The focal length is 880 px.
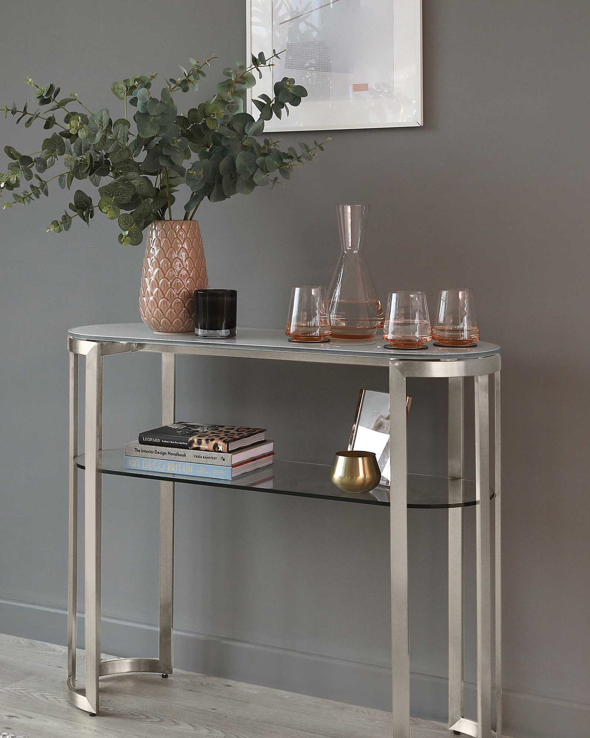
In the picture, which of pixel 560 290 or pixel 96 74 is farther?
pixel 96 74

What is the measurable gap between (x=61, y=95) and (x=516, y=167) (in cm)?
133

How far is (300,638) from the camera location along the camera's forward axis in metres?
2.35

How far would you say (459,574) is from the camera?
207cm

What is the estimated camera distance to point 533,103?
2.00m

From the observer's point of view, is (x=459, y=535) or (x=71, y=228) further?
(x=71, y=228)

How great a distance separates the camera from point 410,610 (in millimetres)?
2212

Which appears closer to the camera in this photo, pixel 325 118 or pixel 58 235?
pixel 325 118

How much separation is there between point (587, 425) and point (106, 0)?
1.72 metres

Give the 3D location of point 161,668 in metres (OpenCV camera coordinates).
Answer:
(-0.37, 0.82, 2.42)

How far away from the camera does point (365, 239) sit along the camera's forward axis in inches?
86.6

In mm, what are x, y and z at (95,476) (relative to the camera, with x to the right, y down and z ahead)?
(-482, 259, 2137)

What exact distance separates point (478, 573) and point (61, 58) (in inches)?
71.7

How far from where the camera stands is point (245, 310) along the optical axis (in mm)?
2373

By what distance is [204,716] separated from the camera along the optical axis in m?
2.18

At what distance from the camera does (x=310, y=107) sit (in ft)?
7.26

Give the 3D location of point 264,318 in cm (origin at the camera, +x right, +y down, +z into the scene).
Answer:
(-8, -13, 235)

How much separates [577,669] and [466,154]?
1225 millimetres

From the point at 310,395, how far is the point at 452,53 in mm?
897

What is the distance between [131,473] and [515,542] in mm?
932

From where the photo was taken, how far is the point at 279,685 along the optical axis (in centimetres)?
236
